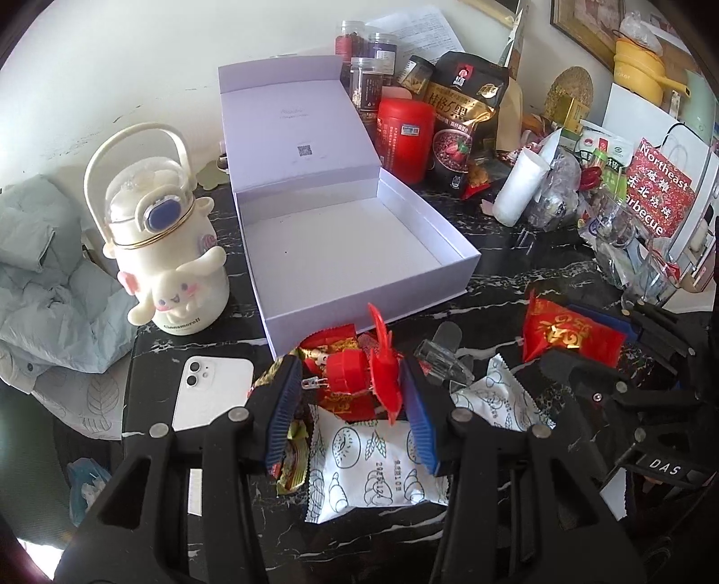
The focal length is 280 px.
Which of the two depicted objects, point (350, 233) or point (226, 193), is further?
point (226, 193)

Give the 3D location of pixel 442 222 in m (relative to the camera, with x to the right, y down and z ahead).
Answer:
(0.109, -0.079, 0.312)

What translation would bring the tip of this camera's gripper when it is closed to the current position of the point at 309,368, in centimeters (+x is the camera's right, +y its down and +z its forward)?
(-3.4, 3.2, 9.0)

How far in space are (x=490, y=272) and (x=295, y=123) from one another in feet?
1.194

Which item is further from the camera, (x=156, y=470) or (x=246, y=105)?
(x=246, y=105)

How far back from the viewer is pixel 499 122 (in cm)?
41.9

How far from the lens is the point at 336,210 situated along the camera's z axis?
0.403 m

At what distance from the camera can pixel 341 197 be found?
0.410 meters

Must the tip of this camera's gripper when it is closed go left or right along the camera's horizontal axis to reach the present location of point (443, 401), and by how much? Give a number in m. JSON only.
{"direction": "right", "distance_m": 0.032}

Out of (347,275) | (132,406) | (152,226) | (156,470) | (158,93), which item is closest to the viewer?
(156,470)

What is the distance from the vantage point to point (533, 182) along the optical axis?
342 mm

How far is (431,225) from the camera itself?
0.332 meters

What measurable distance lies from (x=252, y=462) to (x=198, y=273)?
0.543 feet

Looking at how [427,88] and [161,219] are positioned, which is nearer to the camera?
[161,219]

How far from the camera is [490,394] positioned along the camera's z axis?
0.179 m

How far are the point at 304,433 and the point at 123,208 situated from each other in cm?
19.9

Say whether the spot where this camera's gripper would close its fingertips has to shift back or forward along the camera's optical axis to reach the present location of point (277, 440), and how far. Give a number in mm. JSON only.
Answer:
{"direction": "back", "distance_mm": 55}

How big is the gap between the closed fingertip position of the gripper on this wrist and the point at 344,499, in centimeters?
10.0

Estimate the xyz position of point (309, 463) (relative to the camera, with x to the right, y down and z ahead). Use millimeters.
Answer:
(-29, 122, 162)

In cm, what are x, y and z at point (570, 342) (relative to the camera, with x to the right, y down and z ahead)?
(11.1, 2.8, 10.4)

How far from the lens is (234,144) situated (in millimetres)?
342

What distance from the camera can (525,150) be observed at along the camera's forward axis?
1.127 ft

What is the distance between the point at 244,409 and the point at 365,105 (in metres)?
0.497

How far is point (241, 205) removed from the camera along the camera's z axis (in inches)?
13.68

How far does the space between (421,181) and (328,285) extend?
329 millimetres

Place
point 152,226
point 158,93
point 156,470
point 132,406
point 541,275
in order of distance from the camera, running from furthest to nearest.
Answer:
point 158,93 → point 541,275 → point 132,406 → point 152,226 → point 156,470

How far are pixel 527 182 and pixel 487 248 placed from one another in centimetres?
13.5
